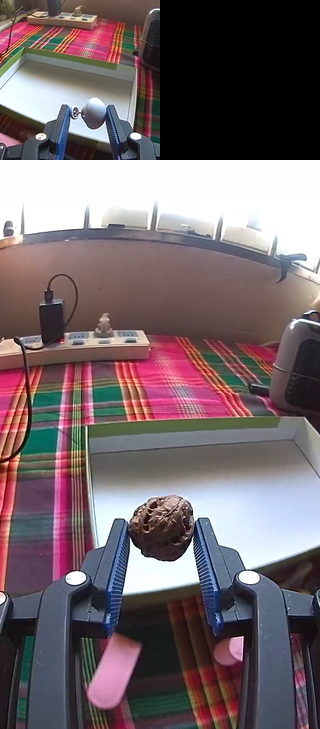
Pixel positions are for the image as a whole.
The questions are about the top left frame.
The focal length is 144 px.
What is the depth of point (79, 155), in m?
0.165
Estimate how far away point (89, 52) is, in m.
0.344
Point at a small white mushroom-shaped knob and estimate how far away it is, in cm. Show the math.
Pixel: (94, 113)
Edges: (87, 101), (102, 124)
Size in the image = sqrt((102 - 87)^2 + (124 - 101)^2) = 27 px
Physical size: about 2.1 cm
Distance = focal length * physical size / size in the image = 144 * 2.1 / 27 = 11.2 cm
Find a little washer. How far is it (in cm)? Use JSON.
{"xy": [74, 112], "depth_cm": 12.2}
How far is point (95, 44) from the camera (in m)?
0.374
